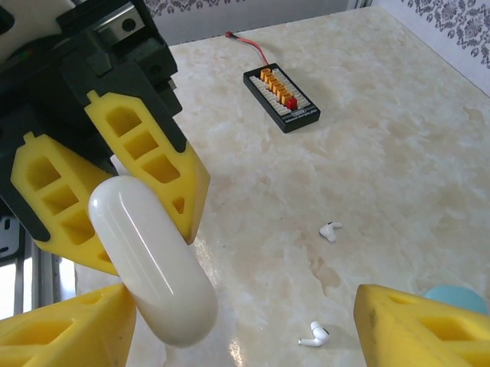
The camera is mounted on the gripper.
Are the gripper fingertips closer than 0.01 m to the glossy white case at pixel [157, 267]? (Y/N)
N

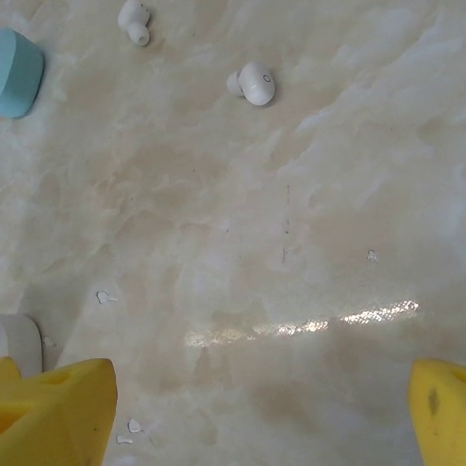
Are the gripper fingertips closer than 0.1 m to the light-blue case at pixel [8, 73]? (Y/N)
N

